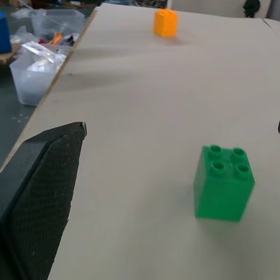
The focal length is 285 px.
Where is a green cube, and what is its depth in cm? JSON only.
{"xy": [224, 181], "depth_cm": 17.3}
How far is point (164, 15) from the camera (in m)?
0.491
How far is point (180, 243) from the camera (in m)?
0.172
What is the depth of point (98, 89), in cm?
31.9
